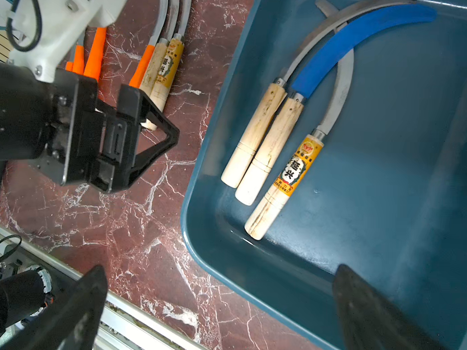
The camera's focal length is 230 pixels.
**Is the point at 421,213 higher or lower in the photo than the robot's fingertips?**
higher

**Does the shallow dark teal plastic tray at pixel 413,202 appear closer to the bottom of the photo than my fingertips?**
no

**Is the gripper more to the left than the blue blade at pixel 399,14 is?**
yes

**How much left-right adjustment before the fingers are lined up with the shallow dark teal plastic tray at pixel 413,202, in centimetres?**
right: 20.1 cm

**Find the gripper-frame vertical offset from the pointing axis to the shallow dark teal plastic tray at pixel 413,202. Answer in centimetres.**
down: 6.5 cm

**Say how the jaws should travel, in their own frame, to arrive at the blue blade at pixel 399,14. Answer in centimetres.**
right: 19.6 cm, up: 9.8 cm, forward: 22.0 cm

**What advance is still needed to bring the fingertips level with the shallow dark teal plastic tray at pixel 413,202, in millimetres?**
approx. 125 mm

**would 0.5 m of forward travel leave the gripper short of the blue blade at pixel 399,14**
no

